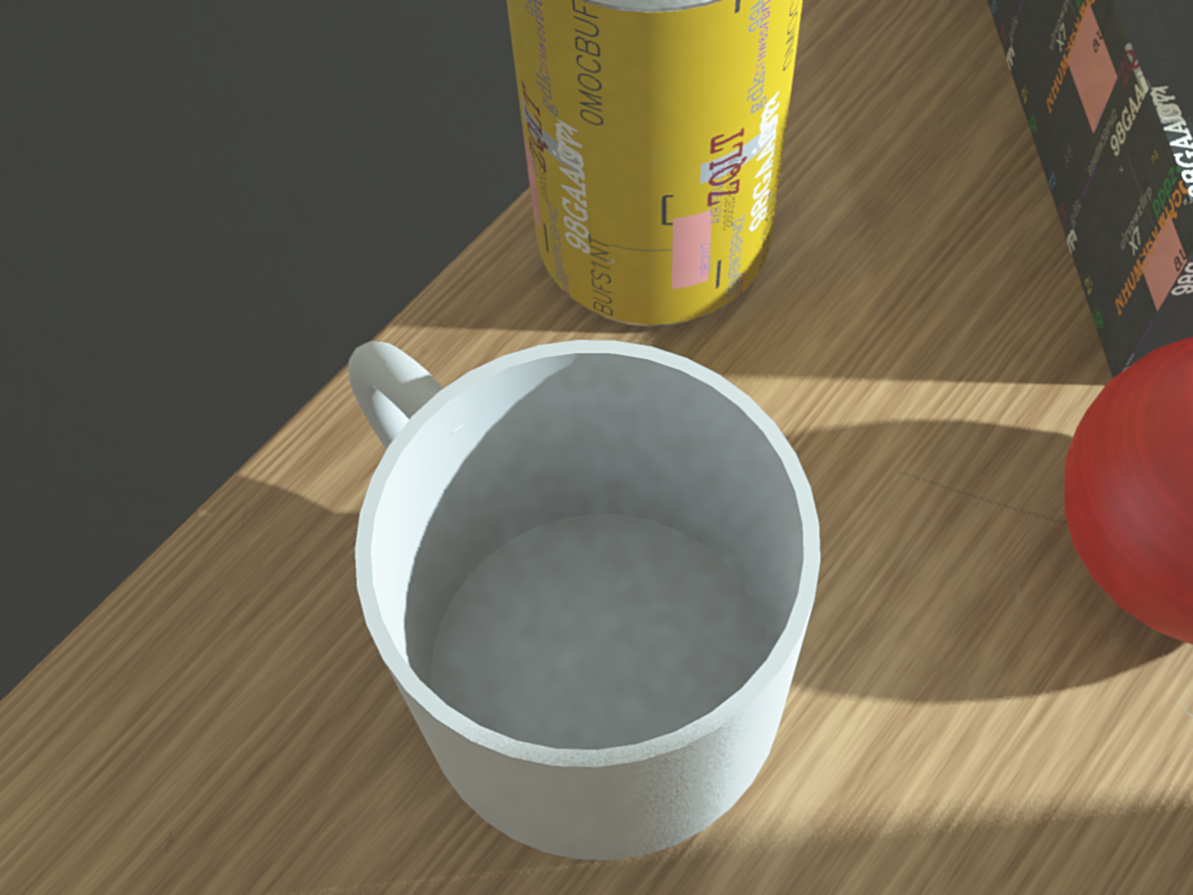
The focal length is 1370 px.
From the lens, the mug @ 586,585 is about 33.4 centimetres away.
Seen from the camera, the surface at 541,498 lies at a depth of 32.9 centimetres.
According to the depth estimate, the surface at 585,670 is 32.4 centimetres from the camera.
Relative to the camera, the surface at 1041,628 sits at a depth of 32.8 centimetres.
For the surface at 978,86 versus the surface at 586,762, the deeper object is the surface at 978,86.
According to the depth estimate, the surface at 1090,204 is 36.1 centimetres from the camera.
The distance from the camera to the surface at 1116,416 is 29.7 centimetres.
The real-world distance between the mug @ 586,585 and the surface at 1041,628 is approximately 11.0 centimetres.
